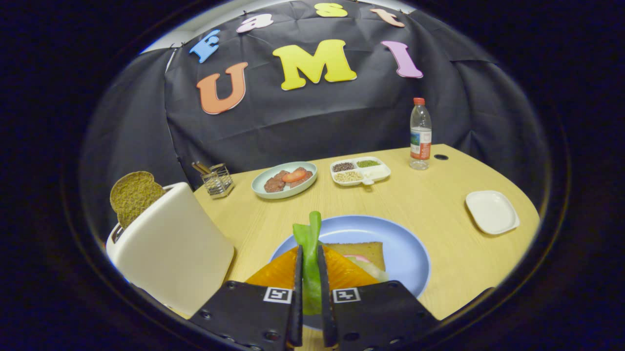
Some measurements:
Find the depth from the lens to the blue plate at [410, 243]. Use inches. 6.5 in
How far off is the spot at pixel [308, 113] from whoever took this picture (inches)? 25.7 in
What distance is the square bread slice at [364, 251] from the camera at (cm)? 16.5 cm
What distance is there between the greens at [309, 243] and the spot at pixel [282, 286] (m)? 0.070 m
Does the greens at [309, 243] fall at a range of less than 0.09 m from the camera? no
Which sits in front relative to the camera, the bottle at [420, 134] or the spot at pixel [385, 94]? the bottle at [420, 134]
